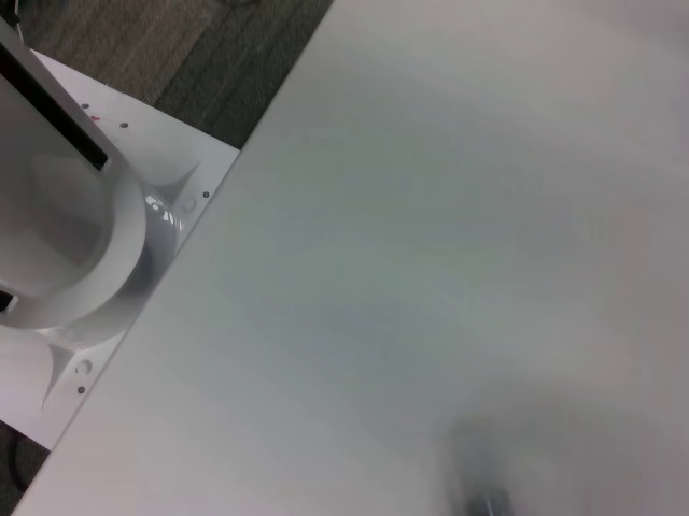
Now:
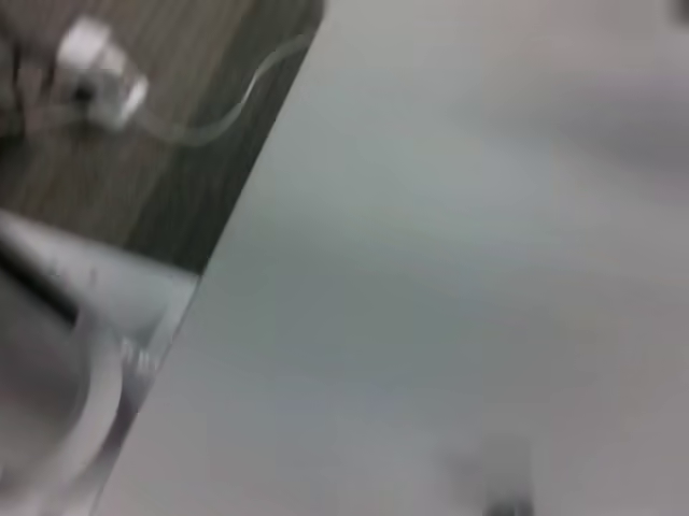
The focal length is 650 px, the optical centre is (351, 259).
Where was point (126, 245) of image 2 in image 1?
[157, 102]
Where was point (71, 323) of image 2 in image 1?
[98, 167]
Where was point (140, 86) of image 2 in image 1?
out of view
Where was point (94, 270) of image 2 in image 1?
[124, 123]
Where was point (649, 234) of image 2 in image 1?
out of view
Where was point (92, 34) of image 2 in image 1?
out of view
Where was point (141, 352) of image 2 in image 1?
[166, 212]
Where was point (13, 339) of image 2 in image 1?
[37, 175]
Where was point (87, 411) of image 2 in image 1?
[107, 261]
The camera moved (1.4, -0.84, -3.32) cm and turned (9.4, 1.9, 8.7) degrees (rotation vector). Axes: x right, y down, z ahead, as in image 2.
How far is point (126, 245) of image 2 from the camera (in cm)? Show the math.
In image 1: (157, 102)
Lens distortion: small
Without the rotation = (157, 102) rotated by (-9.4, -1.9, -8.7) degrees = (125, 242)
Disparity in y = 242 − 245 = -3 px, too small to triangulate
Depth by eye ≈ 116.3 cm
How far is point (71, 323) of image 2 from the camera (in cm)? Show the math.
In image 1: (98, 167)
Lens distortion: small
Without the rotation = (98, 167) rotated by (-9.4, -1.9, -8.7) degrees = (71, 315)
Disparity in y = 315 − 323 = -8 px, too small to triangulate
Depth by eye ≈ 62.3 cm
